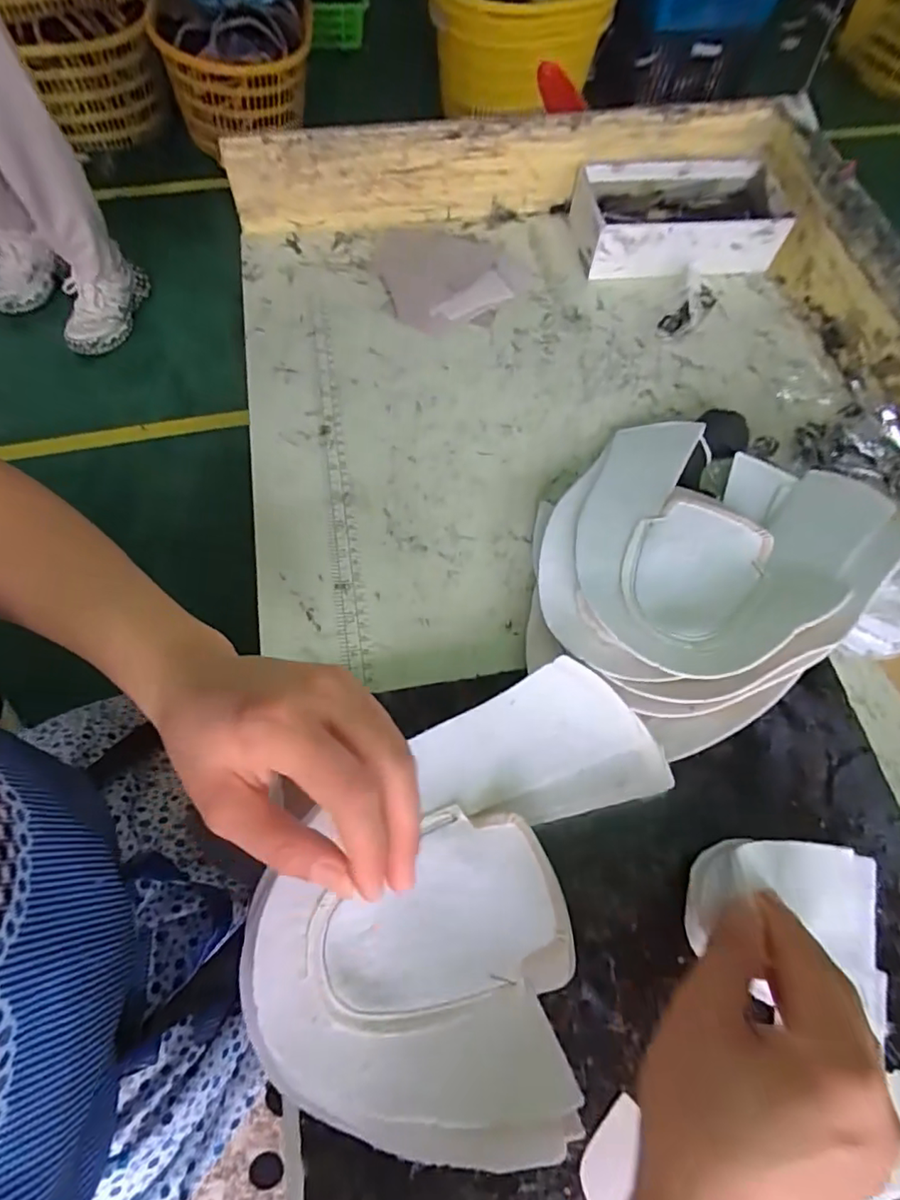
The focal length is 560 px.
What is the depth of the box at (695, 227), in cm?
55.5
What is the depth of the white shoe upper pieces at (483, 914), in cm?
28.4
